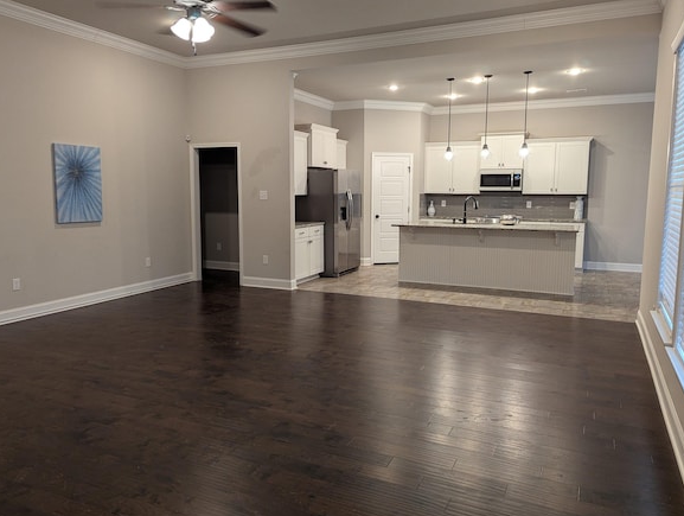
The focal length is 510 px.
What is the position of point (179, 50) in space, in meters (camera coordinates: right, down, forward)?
(-2.13, -2.72, 6.75)

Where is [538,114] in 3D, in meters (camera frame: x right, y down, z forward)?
(3.47, -2.53, 8.99)

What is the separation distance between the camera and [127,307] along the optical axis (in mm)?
5837

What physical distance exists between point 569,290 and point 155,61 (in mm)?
6065

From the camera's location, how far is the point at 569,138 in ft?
28.3

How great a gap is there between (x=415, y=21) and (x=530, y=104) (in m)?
4.32

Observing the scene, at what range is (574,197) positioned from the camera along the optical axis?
889cm

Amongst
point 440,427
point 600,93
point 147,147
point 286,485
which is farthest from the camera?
point 600,93

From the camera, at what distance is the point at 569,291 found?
6.33 m

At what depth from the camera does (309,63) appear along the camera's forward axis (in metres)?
6.45

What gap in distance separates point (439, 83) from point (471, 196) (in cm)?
261

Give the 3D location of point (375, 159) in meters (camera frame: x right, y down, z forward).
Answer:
(0.60, -1.78, 9.27)

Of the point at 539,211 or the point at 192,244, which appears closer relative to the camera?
the point at 192,244

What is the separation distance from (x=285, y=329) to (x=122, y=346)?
1.43m

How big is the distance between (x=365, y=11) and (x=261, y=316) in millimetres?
3305

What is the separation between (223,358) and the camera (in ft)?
13.3

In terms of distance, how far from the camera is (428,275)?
7.17 meters

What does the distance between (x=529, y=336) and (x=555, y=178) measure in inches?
195

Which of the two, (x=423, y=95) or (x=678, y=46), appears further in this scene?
(x=423, y=95)

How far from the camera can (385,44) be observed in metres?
5.96

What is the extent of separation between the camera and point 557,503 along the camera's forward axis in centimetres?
215

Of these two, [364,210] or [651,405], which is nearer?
[651,405]

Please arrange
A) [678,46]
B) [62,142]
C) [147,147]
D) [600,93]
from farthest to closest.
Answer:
[600,93] → [147,147] → [62,142] → [678,46]
